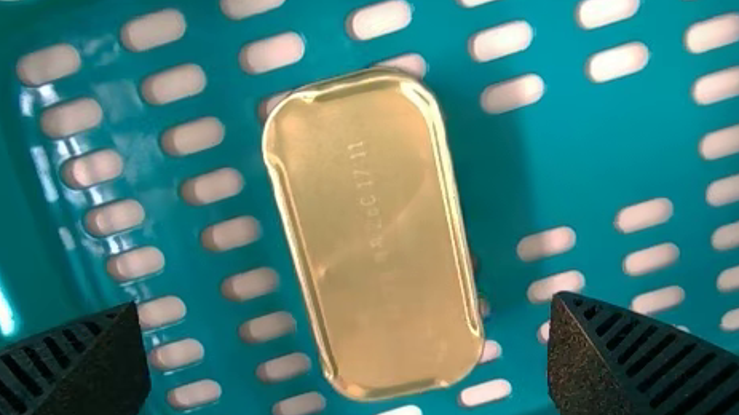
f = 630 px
Is the can at (x=375, y=233) small enough across to fit a 9 cm opening? (Y/N)
=> Y
Next: overall length of the can at (x=375, y=233). Report lengths in centimeters.
=> 9.1
